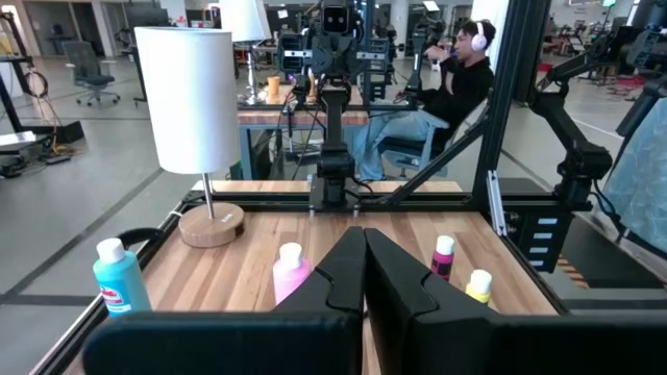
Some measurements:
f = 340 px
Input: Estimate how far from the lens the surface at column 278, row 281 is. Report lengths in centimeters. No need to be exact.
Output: 42 cm
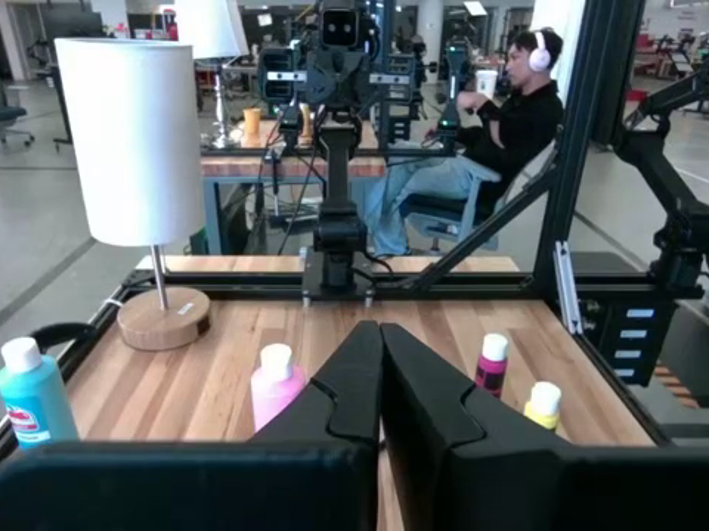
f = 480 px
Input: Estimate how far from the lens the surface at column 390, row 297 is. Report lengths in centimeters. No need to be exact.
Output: 83 cm
